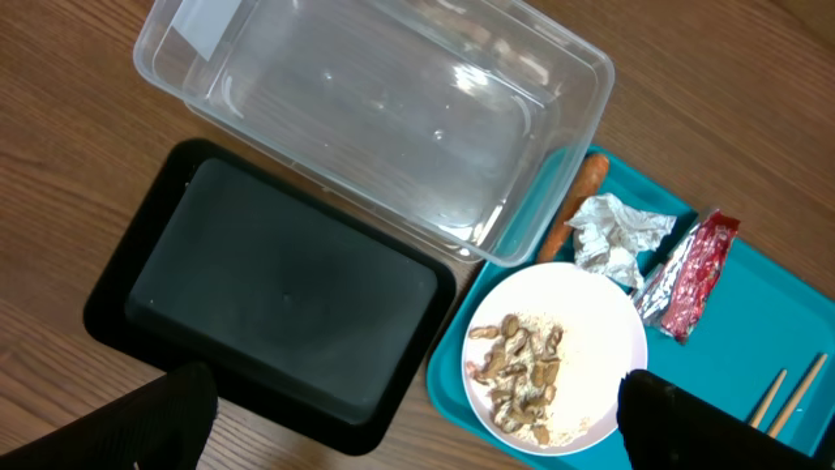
(1) Estimate, in the real 3D scene, the distance from the black tray at (253, 285) to the teal tray at (763, 332). Round it.
Solution: approximately 53 centimetres
(2) teleop here, will the black tray at (253, 285) fit between the pads at 50 centimetres open?
Solution: yes
(3) Actual length of the black tray at (253, 285), please. Round it.
Solution: approximately 29 centimetres
